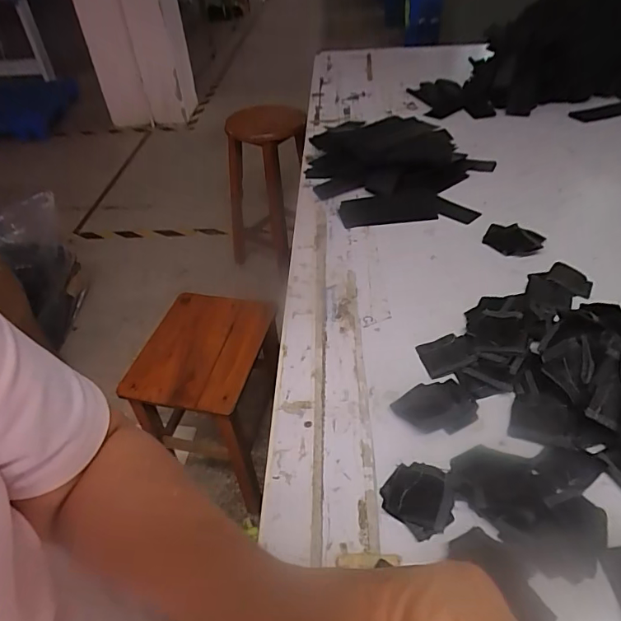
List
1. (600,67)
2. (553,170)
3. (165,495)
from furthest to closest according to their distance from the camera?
(600,67) → (553,170) → (165,495)

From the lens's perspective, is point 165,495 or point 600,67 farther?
point 600,67

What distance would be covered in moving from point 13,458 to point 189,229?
2.370 m

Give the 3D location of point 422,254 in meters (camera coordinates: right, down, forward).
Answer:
(0.163, -0.082, 0.673)

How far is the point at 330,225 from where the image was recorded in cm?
76.0

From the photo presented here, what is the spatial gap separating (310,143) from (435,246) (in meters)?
0.492

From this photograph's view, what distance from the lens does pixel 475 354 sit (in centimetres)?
50.0

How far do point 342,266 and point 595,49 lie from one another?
0.899m

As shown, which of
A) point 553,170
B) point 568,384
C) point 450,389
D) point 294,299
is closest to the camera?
point 568,384

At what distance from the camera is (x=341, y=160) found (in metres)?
0.914

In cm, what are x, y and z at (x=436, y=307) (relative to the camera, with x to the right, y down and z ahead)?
(15.9, -0.4, 58.1)

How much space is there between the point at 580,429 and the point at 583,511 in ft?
0.261

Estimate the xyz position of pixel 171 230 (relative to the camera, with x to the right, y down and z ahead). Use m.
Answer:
(-0.749, -0.434, 2.500)

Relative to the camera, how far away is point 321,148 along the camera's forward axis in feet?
3.261

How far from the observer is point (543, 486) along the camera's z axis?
1.266ft

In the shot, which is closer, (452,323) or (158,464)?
(158,464)

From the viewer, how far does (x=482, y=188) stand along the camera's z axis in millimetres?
833

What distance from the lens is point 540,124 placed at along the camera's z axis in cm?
104.4

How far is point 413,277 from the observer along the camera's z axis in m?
0.629

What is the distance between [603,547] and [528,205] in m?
0.576

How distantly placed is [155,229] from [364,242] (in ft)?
6.740

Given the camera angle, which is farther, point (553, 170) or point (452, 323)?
point (553, 170)

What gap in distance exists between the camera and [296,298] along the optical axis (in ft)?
2.050
